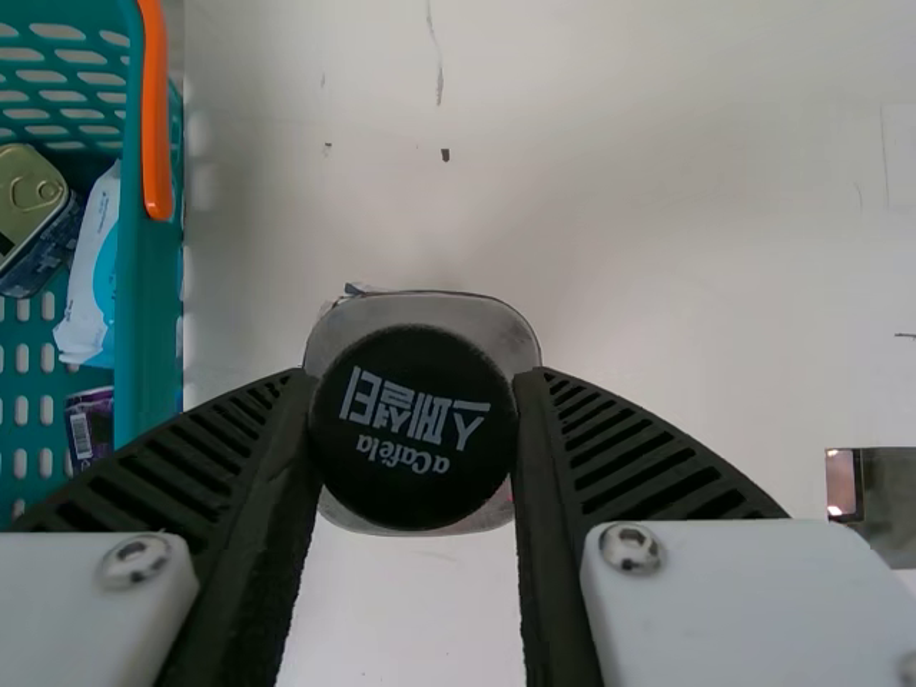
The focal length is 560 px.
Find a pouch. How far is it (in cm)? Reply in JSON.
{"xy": [95, 272], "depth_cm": 36.1}
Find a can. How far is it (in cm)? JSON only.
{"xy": [30, 202], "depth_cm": 35.9}
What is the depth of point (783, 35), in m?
0.294
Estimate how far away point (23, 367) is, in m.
0.400
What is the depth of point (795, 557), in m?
0.064
